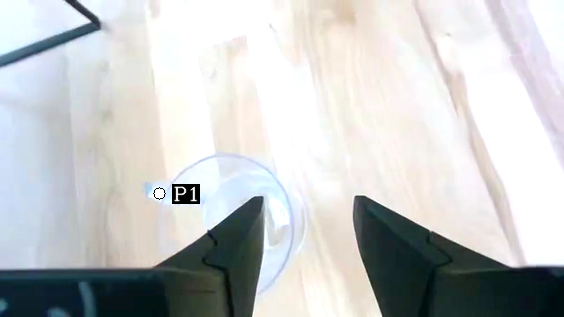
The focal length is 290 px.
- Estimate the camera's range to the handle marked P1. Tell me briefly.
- About 9.5 in from the camera.
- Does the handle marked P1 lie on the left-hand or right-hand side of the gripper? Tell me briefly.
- Going by the photo, left.
